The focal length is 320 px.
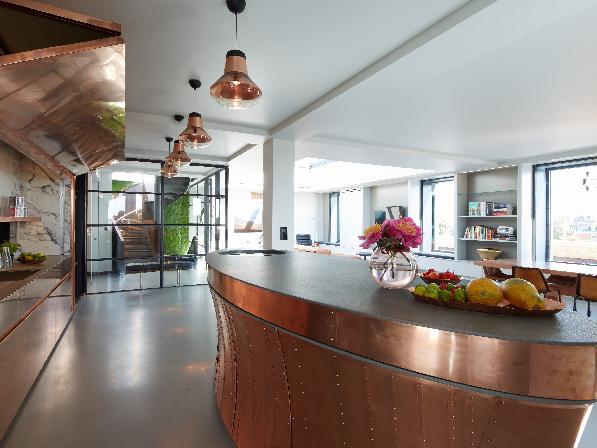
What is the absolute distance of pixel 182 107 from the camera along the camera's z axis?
3862mm

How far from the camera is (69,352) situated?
3.25 metres

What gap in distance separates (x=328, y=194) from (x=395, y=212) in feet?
12.6

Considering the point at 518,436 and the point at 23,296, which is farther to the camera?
the point at 23,296

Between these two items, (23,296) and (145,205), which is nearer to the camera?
(23,296)

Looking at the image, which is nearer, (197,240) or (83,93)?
(83,93)

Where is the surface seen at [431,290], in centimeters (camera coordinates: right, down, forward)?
(50, 25, 123)

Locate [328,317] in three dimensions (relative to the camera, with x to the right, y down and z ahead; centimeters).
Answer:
(11, 33, 115)

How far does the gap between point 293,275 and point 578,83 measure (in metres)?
3.65

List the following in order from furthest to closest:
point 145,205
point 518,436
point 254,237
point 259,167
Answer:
point 254,237 > point 259,167 > point 145,205 > point 518,436

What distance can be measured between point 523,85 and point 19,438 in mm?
5134

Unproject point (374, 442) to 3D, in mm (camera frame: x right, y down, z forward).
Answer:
(261, 761, 1131)

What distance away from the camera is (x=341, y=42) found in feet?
8.23

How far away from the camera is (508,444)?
0.94 meters

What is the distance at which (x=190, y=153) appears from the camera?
6354mm

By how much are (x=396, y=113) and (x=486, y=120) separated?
1.35m

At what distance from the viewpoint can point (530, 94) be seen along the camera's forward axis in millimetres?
3663

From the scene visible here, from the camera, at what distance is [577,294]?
12.7 ft

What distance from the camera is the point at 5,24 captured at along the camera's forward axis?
77.3 inches

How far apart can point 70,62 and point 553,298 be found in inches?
208

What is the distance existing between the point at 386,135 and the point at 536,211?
4.20 m

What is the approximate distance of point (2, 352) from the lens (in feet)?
5.93

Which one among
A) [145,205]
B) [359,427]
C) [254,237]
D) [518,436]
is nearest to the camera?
[518,436]
